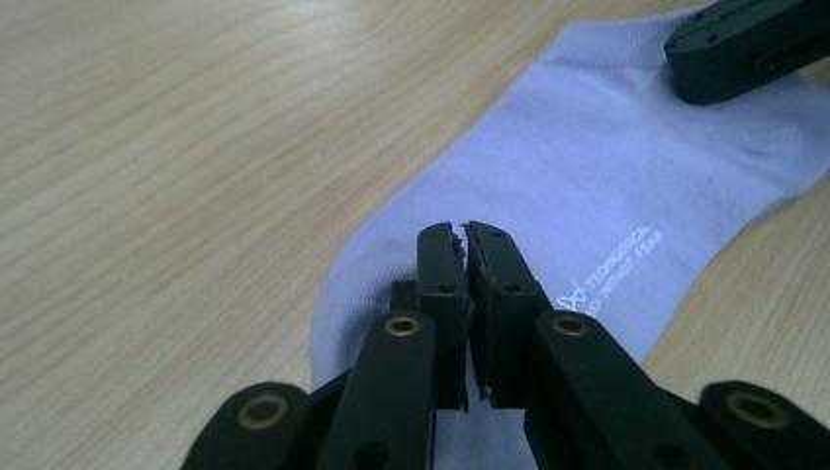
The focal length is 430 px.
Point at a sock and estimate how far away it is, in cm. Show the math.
Position in the image: (623, 177)
Endpoints: (469, 131), (662, 330)
Apparent span = √((662 - 469)² + (330 - 131)²) = 277 px
True span ≈ 8.6 cm
Depth = focal length × true span / apparent span = 430 × 8.6 / 277 = 13.4 cm
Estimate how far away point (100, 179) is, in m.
0.136
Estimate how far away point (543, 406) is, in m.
0.068
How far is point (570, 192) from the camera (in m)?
0.123
